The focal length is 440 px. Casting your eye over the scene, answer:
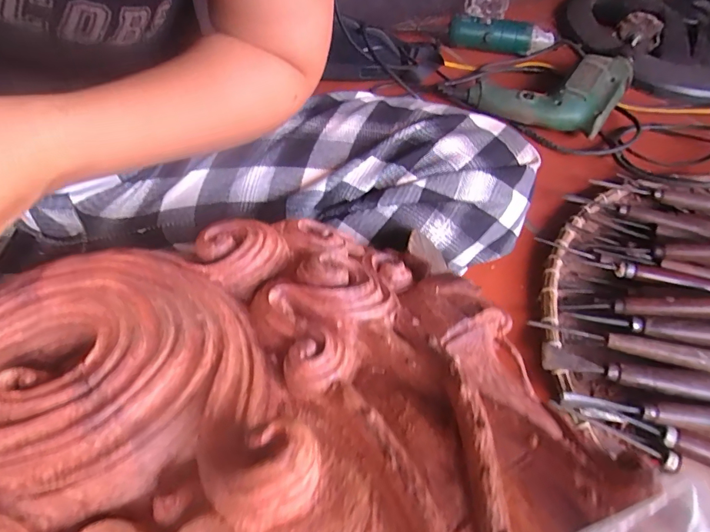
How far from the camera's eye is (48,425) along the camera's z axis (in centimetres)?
15.6

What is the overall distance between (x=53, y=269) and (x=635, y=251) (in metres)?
0.51

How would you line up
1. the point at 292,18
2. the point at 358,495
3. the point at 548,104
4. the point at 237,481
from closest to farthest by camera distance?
the point at 237,481, the point at 358,495, the point at 292,18, the point at 548,104

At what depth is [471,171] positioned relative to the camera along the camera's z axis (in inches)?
14.77

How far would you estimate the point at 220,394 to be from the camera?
0.16 m

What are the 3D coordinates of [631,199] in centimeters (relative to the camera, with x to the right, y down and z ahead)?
(35.2, -8.5, 53.5)

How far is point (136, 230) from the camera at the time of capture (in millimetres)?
405

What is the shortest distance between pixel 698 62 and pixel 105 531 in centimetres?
86.6

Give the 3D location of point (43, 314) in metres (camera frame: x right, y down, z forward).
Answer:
(-0.129, 0.020, 0.193)

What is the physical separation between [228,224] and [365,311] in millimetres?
91

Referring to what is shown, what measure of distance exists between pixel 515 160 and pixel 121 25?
0.32 m

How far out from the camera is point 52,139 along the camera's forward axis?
0.19 metres

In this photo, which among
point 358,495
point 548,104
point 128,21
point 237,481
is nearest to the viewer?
point 237,481

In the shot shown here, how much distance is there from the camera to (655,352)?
39.0 cm

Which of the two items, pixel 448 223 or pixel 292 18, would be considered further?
pixel 448 223

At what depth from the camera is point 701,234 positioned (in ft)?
1.54

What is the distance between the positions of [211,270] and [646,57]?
2.536 feet

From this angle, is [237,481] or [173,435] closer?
[237,481]

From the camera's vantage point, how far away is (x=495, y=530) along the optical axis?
0.13m

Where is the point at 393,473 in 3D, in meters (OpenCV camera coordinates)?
(0.013, 0.069, 0.147)

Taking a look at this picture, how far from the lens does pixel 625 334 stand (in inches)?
15.84

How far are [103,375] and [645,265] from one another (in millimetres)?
501

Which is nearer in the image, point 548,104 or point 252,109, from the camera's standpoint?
point 252,109
